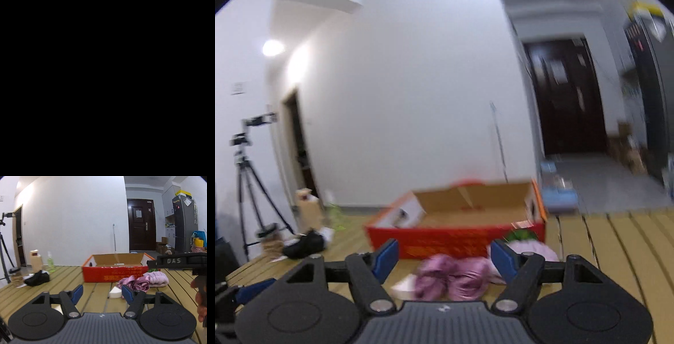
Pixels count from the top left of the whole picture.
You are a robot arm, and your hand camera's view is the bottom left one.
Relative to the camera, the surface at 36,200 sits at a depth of 166 cm.
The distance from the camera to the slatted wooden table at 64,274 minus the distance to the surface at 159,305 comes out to 43 cm.
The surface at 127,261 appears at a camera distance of 57 cm.
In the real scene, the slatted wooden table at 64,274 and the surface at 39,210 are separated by 223 cm, point to point.
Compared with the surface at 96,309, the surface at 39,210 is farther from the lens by 148 cm.
